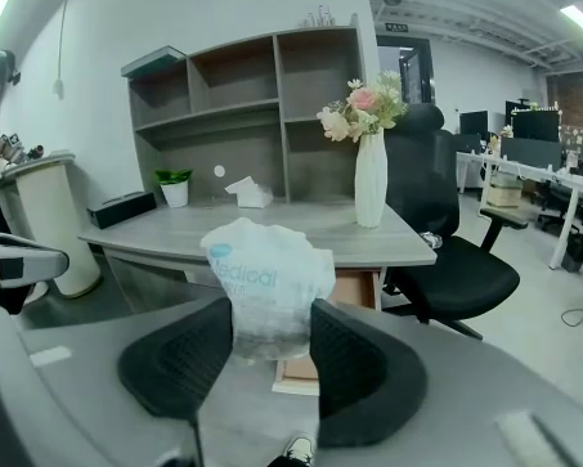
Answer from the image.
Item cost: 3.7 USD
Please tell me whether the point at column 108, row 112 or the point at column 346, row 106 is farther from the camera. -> the point at column 108, row 112
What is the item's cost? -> 3.7 USD
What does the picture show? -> A gripper holds a white package with blue print in front of a grey desk with shelves, a vase of flowers and a black chair in an office.
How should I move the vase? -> Keep it upright and grip it gently.
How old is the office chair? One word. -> Unknown
